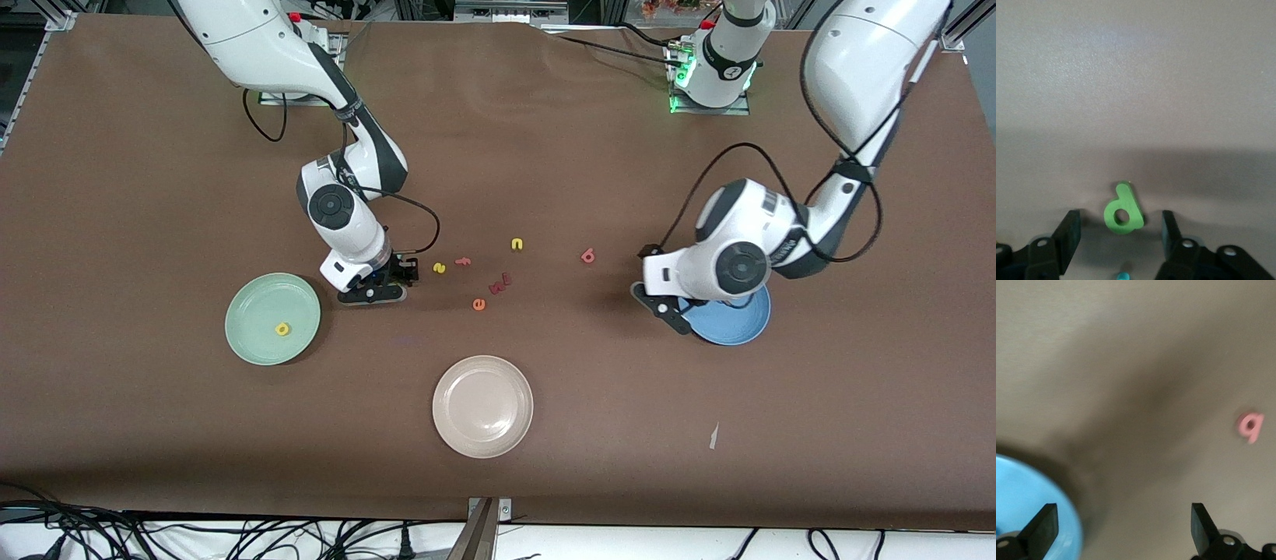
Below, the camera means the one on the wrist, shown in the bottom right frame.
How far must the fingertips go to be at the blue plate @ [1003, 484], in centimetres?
Approx. 12.9 centimetres.
